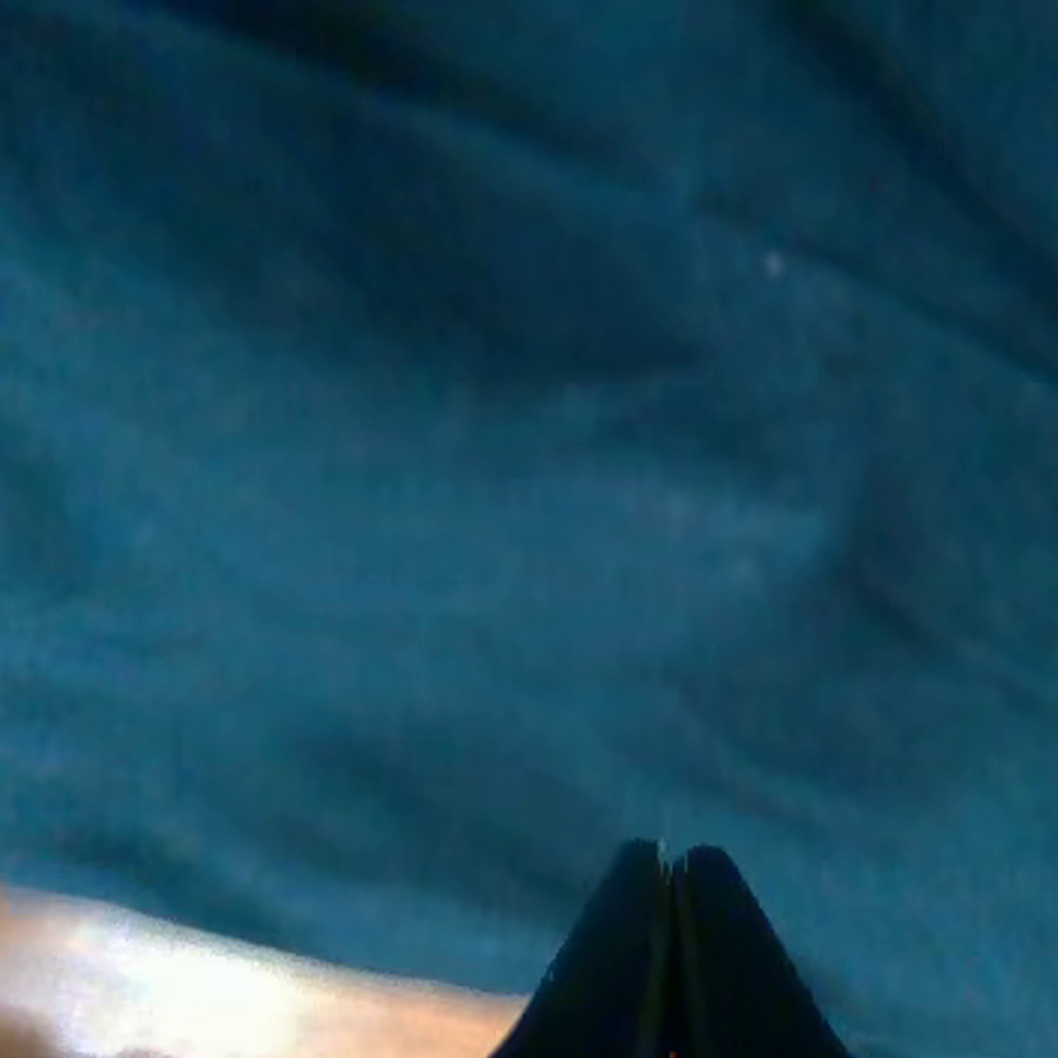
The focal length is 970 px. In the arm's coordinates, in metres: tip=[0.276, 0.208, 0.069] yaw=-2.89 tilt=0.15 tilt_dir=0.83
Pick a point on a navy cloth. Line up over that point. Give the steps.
Navy cloth: pixel (853, 437)
Going straight down, the gripper lands at: (731, 519)
Error right in the image ≈ 0.019 m
Error up in the image ≈ 0.016 m
Image right, in the arm's axes = (cos(yaw), sin(yaw)) = (cos(-2.89), sin(-2.89)) = (-0.969, -0.249)
Image up, in the arm's axes = (-sin(yaw), cos(yaw)) = (0.249, -0.969)
Move = error right × image right + error up × image up = 0.019 × (-0.969, -0.249) + 0.016 × (0.249, -0.969) = (-0.014, -0.020) m
Goal = tip + move = (0.276, 0.208) + (-0.014, -0.020) = (0.262, 0.188) m
Distance to move = √((-0.014)² + (-0.020)²) = 0.024 m
Lined up to begin with (within 0.02 m)? 0.024 ≥ 0.02, so no
